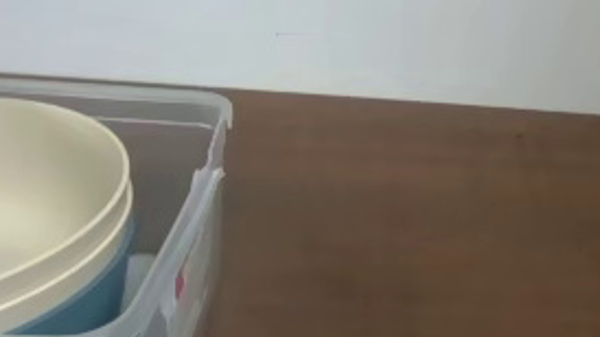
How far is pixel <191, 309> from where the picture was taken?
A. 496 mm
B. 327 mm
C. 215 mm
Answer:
B
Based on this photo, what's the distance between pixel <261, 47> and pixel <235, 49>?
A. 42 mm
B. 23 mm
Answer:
B
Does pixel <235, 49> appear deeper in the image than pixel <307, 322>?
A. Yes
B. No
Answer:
A
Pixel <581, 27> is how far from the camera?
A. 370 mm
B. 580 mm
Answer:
B
